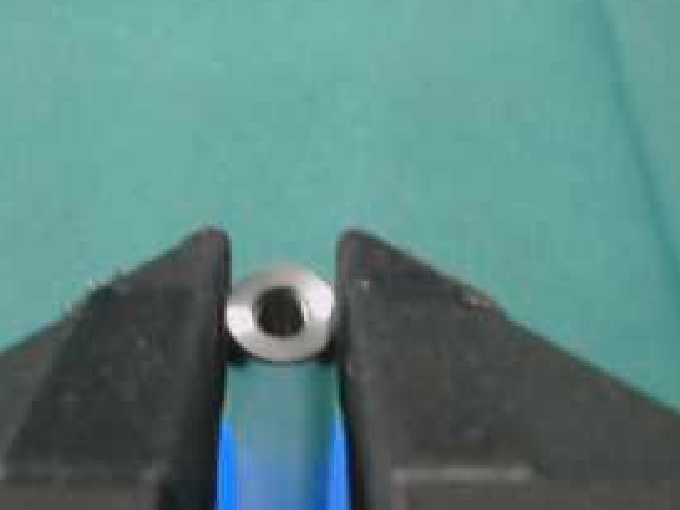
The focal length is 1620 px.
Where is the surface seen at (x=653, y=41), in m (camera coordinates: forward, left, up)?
(0.326, -0.063, 0.043)

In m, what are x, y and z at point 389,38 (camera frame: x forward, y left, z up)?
(0.323, -0.010, 0.043)

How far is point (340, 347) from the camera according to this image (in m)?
0.146

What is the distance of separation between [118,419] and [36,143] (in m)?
0.207

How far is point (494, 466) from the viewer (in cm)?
10.0

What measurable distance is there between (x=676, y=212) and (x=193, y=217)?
90 mm

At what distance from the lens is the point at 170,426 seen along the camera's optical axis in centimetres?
10.6

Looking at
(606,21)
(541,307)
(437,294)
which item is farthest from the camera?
(606,21)

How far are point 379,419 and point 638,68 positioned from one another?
0.221 metres

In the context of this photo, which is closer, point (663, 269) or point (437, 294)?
point (437, 294)

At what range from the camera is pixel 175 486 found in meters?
0.108

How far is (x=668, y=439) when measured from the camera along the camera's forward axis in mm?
104

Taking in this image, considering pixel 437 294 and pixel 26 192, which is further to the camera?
pixel 26 192

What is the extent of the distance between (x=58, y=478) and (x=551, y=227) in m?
0.213

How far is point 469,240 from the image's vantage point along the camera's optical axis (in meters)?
0.298

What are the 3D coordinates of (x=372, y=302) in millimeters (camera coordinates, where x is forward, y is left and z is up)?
(130, -3, -4)

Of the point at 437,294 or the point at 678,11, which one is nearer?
the point at 437,294

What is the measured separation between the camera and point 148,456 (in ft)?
0.330

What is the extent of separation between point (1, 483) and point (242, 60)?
0.230 metres

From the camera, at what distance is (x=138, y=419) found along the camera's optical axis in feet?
0.346

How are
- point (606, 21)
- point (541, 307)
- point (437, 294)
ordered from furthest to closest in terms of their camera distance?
point (606, 21) > point (541, 307) > point (437, 294)

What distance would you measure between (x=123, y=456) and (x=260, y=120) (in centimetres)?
21.4

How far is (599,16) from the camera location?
0.329m
